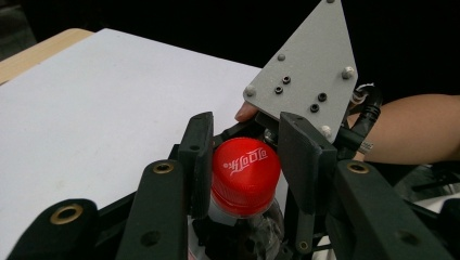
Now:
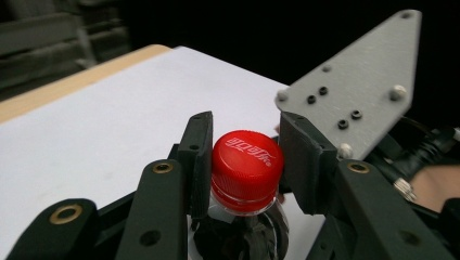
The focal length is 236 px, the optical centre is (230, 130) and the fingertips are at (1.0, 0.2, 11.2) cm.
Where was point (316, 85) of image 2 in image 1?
[277, 75]
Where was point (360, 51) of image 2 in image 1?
[305, 37]
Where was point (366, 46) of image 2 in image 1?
[307, 32]
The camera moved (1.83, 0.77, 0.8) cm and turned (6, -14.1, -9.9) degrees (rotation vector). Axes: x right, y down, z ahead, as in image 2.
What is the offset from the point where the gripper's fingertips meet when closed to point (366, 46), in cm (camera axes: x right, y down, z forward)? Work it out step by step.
In image 1: (307, 32)
Lens distortion: small
Without the rotation = (307, 32) rotated by (-6, 14.1, 9.9) degrees = (390, 70)
Parallax in x = 390 - 366 = 24 px
Pixels from centre = 390 - 230 = 160 px
Depth = (focal length * move right - pixels from centre * move ahead) / parallax = (236 * 1.83 - 160 * 0.8) / 24 = (431.88 - 128) / 24 = 303.88 / 24 = 12.7 cm
Right of the camera = (x - centre x) * depth / focal length = (366 - 230) * 12.7 / 236 = 7.3 cm
Down from the camera = (y - centre y) * depth / focal length = (46 - 130) * 12.7 / 236 = -4.5 cm
From the fingertips = (right, down, depth) - fingertips = (7.3, -4.5, 12.7) - (1.0, 0.2, 11.2) = (6.3, -4.7, 1.5) cm
Would the fingertips close on that exact spot? no
